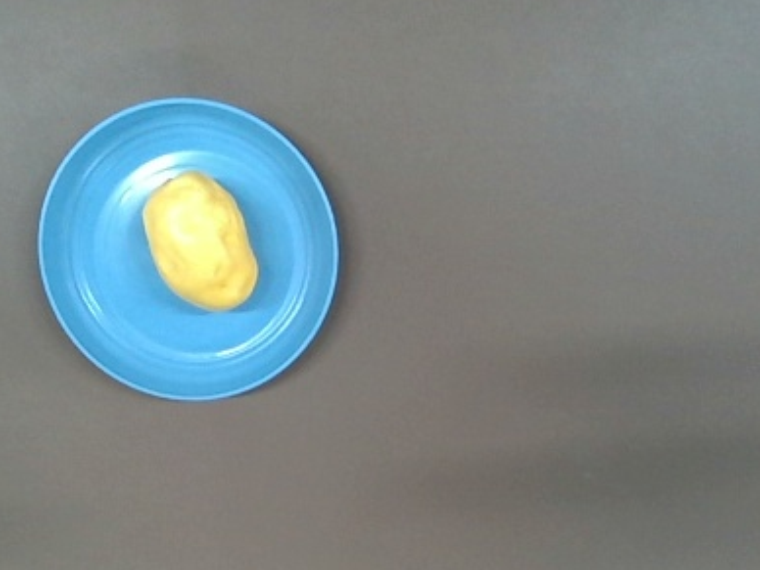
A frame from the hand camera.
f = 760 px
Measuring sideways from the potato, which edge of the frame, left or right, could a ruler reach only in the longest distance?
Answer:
right
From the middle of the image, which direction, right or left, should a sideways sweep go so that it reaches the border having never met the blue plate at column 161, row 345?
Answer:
right
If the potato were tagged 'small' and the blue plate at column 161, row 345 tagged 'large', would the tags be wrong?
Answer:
no
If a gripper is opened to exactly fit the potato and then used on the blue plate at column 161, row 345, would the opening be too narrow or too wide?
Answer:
too narrow
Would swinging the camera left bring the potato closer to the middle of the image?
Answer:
yes
